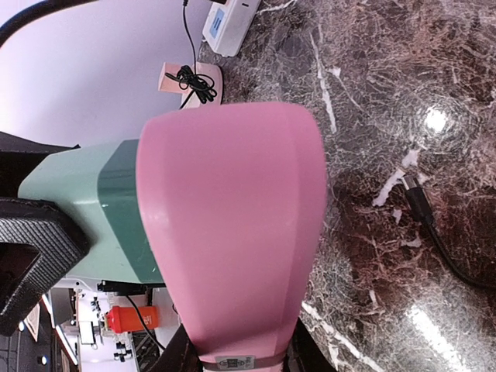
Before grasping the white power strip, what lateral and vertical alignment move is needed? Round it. Left by 1 inch; up by 6 inches.
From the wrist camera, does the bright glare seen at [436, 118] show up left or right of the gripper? Right.
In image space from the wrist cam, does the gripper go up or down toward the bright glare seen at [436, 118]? Up.
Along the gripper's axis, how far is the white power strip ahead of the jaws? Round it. Roughly 9 inches.
